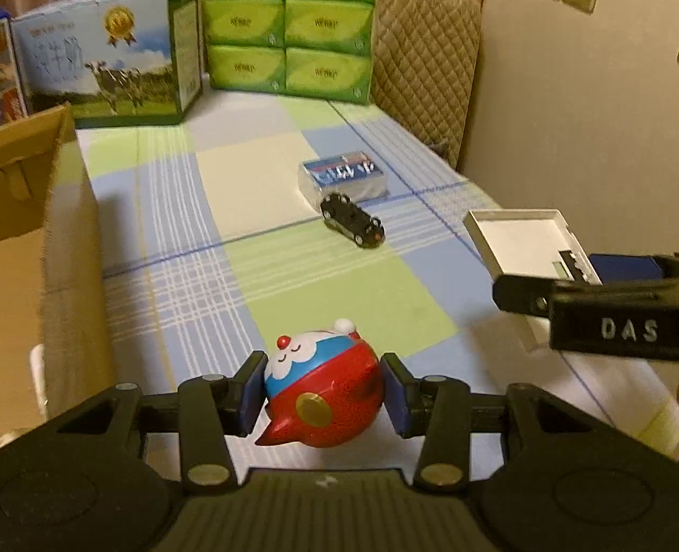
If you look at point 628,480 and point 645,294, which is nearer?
point 628,480

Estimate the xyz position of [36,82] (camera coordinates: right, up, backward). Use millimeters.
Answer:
(-457, 290, -417)

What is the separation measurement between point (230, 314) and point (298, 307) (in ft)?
0.185

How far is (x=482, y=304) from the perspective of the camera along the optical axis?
34.3cm

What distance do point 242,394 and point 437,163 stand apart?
0.461 m

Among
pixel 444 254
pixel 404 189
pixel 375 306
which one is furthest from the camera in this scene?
pixel 404 189

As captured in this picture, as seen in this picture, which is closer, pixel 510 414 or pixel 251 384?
pixel 510 414

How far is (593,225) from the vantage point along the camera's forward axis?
778 mm

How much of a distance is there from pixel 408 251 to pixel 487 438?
19.3 cm

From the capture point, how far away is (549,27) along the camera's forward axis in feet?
2.221

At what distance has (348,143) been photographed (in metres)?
0.508

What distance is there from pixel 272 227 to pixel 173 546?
35.6cm

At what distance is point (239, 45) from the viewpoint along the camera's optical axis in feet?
1.741

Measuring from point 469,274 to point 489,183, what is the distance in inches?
30.46

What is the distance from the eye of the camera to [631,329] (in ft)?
0.354

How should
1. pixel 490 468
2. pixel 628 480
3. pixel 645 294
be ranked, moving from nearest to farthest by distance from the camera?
pixel 628 480
pixel 645 294
pixel 490 468

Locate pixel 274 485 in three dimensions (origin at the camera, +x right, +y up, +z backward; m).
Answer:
(-0.011, -0.035, -0.059)

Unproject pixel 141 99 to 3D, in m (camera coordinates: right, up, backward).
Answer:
(-0.275, 0.246, -0.468)

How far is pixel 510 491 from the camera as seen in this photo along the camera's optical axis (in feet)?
0.177

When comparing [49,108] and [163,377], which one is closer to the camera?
[163,377]

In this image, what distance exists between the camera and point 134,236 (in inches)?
14.09

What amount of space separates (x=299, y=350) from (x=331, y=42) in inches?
20.80

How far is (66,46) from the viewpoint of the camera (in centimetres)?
38.7
